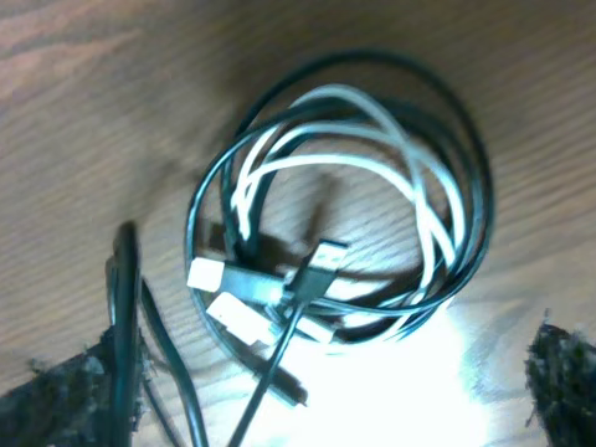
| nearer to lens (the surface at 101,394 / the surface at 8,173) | The surface at 101,394. |
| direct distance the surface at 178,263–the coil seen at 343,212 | 8 cm. |
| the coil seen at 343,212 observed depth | 18 cm. |
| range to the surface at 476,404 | 19 cm. |
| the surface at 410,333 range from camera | 18 cm. |
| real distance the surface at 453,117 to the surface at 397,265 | 7 cm. |
